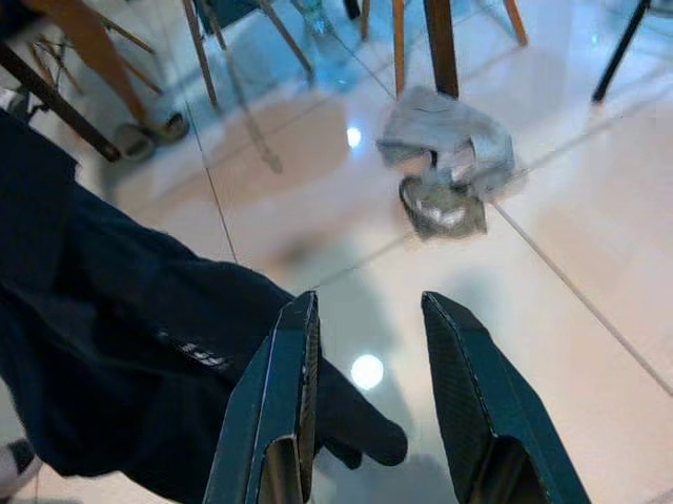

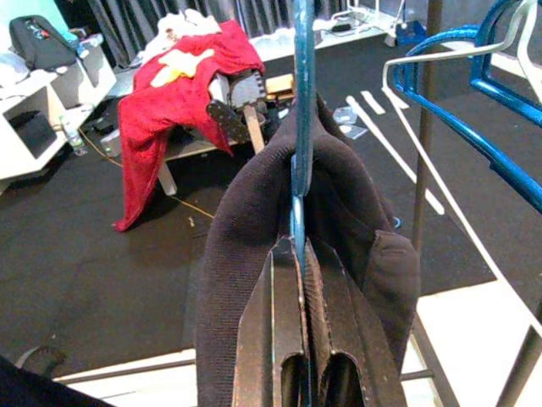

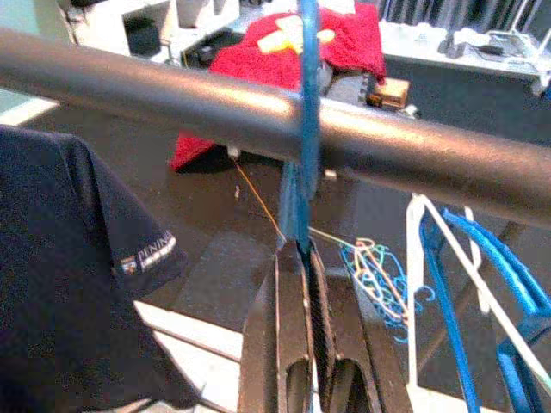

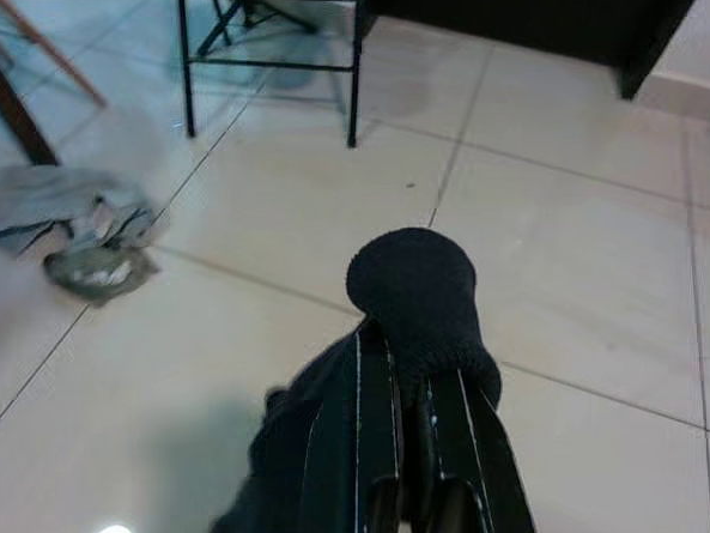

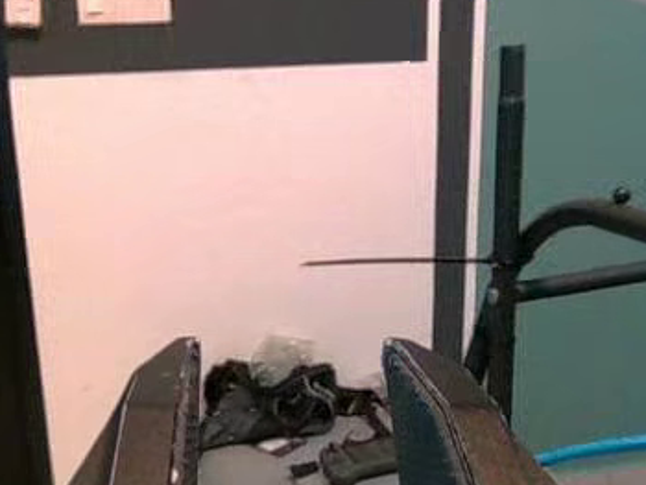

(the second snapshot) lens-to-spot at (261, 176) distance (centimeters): 12
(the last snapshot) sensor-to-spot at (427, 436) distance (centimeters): 9
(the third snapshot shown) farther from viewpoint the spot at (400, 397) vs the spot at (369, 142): spot at (369, 142)
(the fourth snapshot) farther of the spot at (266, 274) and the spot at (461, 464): spot at (266, 274)
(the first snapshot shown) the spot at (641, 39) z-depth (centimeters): 102
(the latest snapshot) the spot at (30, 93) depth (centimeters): 120
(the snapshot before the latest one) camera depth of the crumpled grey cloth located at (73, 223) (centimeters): 103
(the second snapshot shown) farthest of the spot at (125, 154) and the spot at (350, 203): spot at (125, 154)
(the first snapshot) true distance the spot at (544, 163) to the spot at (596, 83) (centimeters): 26
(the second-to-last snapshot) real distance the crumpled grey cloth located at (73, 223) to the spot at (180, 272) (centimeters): 25
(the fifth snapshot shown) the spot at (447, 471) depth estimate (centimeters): 8
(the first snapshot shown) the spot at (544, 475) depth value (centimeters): 6
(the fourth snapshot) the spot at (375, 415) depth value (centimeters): 7
